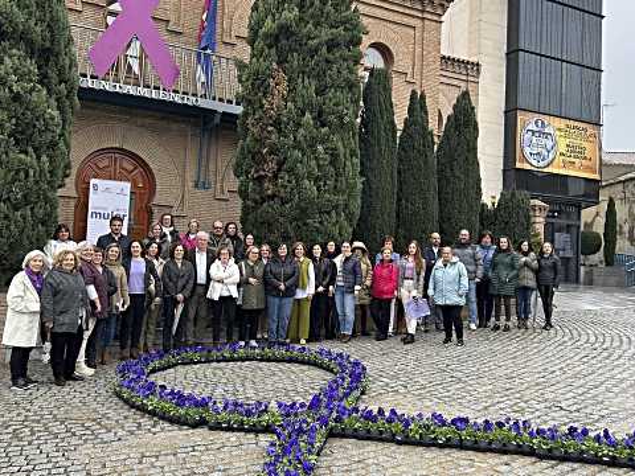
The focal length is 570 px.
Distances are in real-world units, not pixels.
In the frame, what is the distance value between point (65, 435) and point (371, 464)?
8.91 ft

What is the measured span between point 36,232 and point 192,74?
238 inches

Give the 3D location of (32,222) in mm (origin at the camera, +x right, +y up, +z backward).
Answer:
(-4111, 220, -8282)

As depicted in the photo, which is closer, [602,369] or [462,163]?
[602,369]

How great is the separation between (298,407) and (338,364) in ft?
6.56

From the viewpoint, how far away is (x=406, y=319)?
32.2 ft

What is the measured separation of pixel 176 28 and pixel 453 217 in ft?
26.1

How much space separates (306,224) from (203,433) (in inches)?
223

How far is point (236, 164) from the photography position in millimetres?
10945

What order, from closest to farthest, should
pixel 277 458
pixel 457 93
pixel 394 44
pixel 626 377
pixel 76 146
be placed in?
pixel 277 458
pixel 626 377
pixel 76 146
pixel 394 44
pixel 457 93

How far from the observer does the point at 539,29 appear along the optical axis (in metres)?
26.8

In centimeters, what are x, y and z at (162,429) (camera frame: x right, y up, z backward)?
(-144, -178, -532)

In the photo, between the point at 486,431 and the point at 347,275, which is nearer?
the point at 486,431

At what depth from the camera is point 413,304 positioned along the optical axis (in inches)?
384

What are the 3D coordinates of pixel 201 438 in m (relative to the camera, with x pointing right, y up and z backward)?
(-1.03, -1.78, -5.06)

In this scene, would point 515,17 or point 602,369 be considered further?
point 515,17

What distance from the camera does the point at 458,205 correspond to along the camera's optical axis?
14.0 metres

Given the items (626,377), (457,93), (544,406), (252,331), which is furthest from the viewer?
(457,93)

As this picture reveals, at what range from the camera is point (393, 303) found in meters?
10.1

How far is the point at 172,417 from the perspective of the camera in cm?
550

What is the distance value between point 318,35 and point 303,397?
283 inches

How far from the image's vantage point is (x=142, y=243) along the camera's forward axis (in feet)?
31.1

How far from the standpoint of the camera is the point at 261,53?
35.5ft
